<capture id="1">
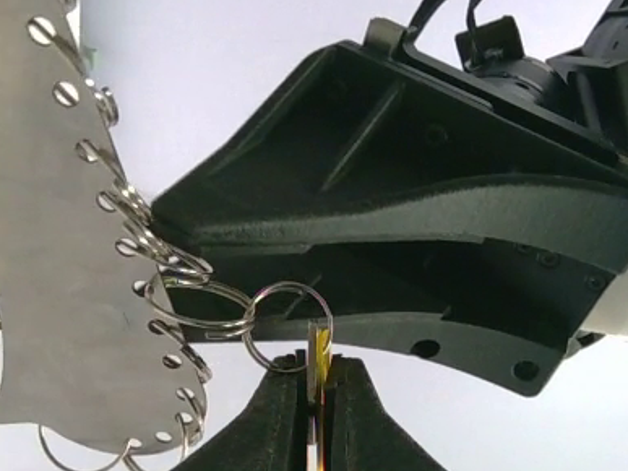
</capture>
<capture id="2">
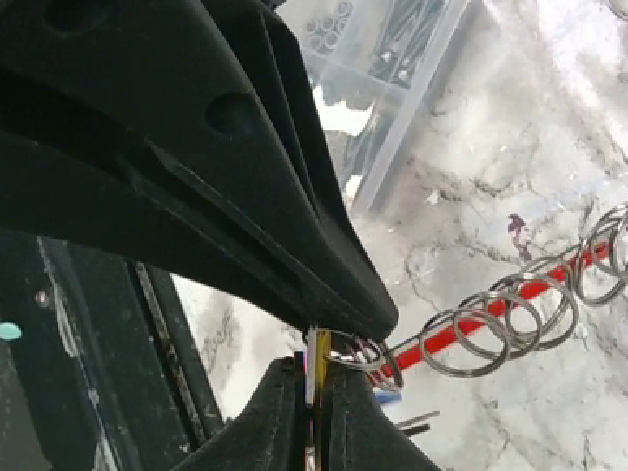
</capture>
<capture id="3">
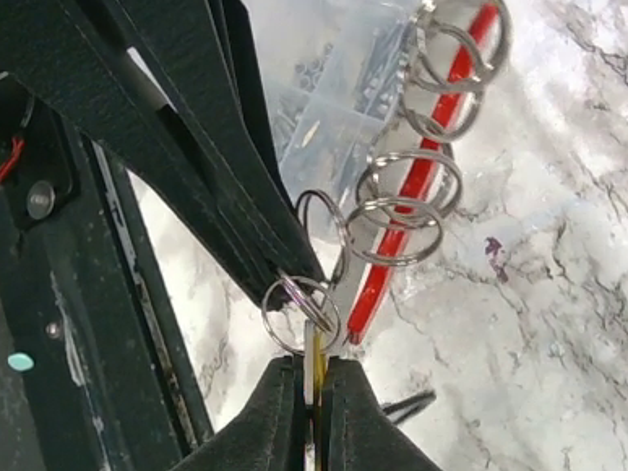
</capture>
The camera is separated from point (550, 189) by 31.8 centimeters.
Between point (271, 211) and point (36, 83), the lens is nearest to point (36, 83).
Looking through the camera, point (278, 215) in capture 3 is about 13.5 centimeters away.
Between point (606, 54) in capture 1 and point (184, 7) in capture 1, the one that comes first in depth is point (606, 54) in capture 1.
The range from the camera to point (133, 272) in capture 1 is 13.3 centimeters.
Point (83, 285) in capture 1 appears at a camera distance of 13.5 centimeters.
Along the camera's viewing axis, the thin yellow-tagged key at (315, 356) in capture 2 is 13.1 centimeters out.
